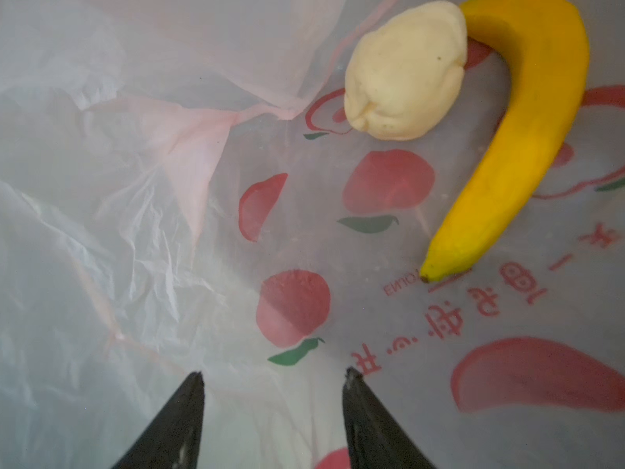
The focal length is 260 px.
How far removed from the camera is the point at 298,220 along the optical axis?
0.21 m

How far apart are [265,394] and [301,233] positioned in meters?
0.11

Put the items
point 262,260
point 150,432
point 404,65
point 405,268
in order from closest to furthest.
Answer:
point 150,432 → point 404,65 → point 405,268 → point 262,260

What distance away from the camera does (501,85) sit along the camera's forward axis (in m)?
0.19

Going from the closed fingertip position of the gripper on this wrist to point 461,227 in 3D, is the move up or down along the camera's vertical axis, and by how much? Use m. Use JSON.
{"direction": "up", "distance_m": 0.054}

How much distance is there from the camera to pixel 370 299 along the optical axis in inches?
6.89

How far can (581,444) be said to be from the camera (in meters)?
0.13

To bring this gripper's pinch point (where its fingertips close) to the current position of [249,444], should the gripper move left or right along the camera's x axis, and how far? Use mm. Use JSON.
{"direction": "left", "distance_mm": 29}

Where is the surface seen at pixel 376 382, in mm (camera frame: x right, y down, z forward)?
(36, 82, 161)

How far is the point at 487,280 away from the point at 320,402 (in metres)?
0.12

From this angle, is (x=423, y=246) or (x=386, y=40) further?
(x=423, y=246)

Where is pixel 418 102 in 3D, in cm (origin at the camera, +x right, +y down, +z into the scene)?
(5.7, -6.8, 15.6)

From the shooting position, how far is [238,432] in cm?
18.0

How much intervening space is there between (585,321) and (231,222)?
0.22m

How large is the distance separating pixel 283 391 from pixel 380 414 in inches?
4.88

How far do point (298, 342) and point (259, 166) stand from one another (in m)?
0.15

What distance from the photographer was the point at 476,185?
0.15 m

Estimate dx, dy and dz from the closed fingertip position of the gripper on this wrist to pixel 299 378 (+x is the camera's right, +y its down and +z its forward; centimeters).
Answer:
(0.5, 4.0, 8.4)

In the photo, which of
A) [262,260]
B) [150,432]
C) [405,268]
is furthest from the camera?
[262,260]

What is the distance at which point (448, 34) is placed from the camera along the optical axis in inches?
5.92

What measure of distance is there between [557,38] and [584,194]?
0.248 feet

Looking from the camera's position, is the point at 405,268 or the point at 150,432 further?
the point at 405,268

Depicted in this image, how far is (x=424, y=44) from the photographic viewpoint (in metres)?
0.15

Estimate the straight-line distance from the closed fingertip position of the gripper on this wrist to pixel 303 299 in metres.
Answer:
0.10

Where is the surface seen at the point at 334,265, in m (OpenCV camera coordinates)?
(0.014, 0.020, 0.189)

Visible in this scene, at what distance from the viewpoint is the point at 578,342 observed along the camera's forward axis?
0.14 meters
